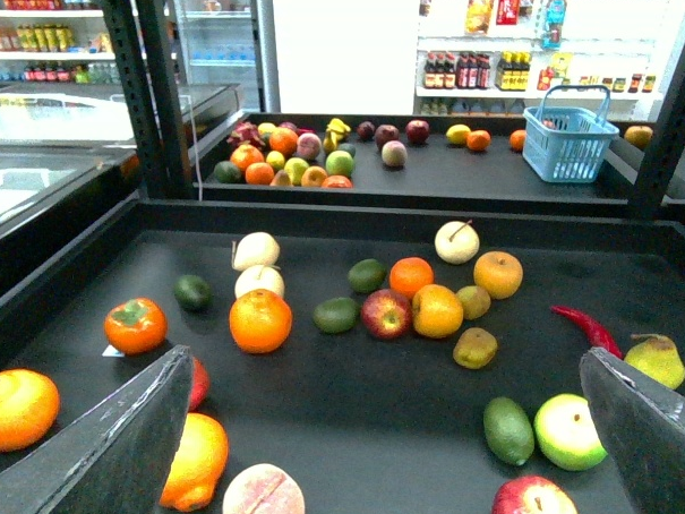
- Along the viewing direction, how far away is the point at (97,360)?
- ~700 mm
- distance camera the point at (49,404)
- ~565 mm
- I'd like the distance from the camera to the point at (275,316).
- ~691 mm
- What is the Euclidean distance between the point at (49,404) and the point at (275,316)?
- ~311 mm
- From the camera, how far is the point at (28,412)?
- ~541 mm
- What's the z-distance of the point at (378,257) from the camera?
- ~953 mm
- How far is the point at (528,142) from me, looking through this camera?
- ~1507 mm
- Say the depth of the point at (78,179).
- ~1020 mm
